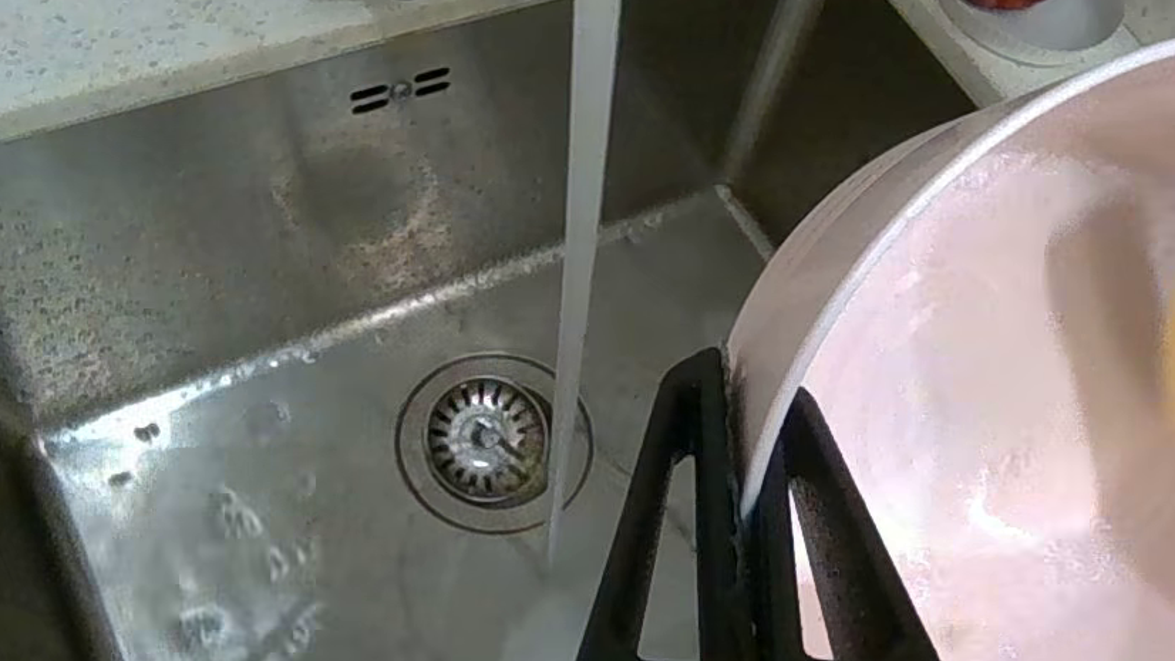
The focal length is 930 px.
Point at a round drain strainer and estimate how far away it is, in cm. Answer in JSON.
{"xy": [472, 432], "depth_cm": 56.7}
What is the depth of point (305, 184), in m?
0.451
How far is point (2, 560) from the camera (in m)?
0.417
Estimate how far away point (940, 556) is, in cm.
18.2
